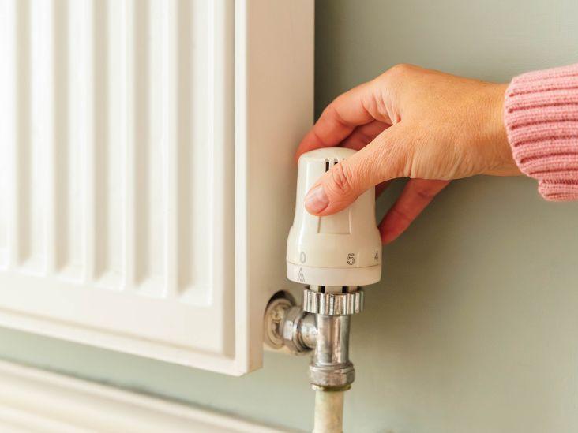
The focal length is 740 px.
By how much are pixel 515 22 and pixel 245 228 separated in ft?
0.81

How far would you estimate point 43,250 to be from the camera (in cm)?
66

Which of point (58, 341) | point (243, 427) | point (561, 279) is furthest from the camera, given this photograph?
point (58, 341)

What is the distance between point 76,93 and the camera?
2.05 feet

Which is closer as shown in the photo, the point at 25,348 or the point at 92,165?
the point at 92,165

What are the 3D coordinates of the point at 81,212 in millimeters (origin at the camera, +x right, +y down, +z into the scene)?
(-174, -3, 631)

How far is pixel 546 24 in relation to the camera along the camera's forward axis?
1.72ft

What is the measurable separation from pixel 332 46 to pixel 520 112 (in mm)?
217

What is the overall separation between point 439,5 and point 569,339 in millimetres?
270

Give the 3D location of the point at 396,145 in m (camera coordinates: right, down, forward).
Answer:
(0.07, -0.05, 0.49)

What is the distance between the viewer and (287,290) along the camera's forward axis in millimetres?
594

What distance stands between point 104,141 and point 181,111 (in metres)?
0.09

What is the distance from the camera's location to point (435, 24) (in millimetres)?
568

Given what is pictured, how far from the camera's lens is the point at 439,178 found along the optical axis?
1.65 ft

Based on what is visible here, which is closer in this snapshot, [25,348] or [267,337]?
[267,337]

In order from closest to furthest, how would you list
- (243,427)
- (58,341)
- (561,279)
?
(561,279)
(243,427)
(58,341)

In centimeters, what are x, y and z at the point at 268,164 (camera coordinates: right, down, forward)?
(-1, -4, 56)

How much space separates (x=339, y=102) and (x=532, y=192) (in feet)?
0.52

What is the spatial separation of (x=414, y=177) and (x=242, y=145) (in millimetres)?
125

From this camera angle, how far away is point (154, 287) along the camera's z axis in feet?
1.94

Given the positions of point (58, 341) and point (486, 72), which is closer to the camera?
point (486, 72)

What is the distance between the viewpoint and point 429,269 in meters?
0.58

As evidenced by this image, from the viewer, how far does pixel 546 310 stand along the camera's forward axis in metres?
0.54
